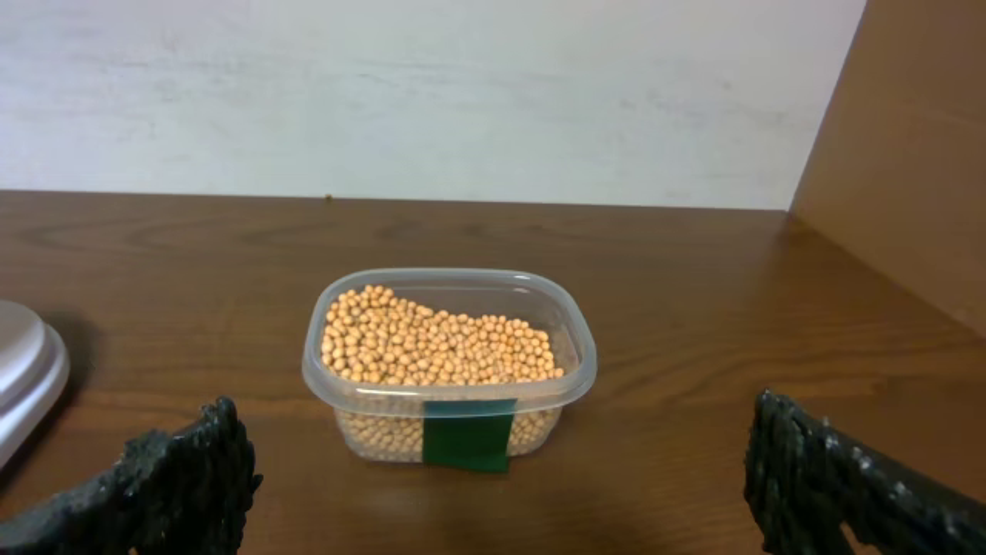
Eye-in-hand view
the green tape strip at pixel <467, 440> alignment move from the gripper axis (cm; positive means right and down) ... -1.2, 12.0
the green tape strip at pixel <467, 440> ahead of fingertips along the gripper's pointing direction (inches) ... 5.3
